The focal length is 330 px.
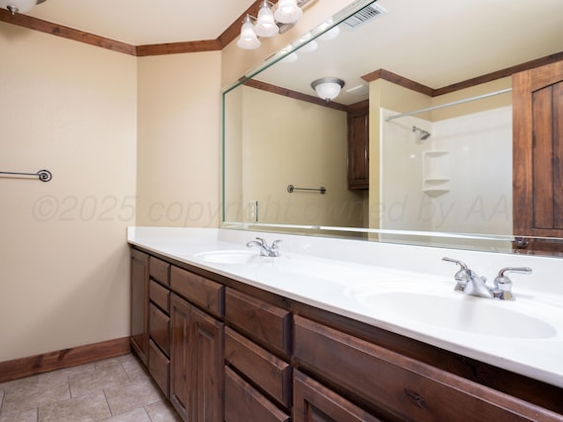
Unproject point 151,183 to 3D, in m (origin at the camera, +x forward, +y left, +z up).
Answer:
(2.34, 0.92, 0.20)

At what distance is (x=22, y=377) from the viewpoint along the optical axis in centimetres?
198

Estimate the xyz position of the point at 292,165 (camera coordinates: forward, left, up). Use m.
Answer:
(1.84, -0.06, 0.26)

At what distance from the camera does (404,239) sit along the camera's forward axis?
123cm

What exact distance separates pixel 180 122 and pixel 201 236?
2.72 ft

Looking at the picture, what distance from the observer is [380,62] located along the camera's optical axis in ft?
4.38

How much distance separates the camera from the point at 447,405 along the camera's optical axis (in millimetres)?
502

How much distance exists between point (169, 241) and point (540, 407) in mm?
2035

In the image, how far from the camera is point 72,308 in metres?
2.16

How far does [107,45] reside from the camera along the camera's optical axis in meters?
2.28

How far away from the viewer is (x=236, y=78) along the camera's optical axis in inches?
84.4

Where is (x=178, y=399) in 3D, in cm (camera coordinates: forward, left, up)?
(146, 46, -84)

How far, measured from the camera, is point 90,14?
200 centimetres

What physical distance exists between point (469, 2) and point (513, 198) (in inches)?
25.4

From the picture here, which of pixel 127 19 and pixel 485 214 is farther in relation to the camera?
pixel 127 19

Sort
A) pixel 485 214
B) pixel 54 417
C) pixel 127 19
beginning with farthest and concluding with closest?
pixel 127 19 > pixel 54 417 > pixel 485 214

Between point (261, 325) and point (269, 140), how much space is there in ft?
4.27

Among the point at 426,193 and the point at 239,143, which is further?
the point at 239,143

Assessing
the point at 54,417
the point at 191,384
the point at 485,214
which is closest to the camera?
the point at 485,214

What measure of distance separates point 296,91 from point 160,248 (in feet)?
3.69

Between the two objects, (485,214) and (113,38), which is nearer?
(485,214)

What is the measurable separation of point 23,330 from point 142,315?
2.43 feet

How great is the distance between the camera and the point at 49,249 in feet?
6.86
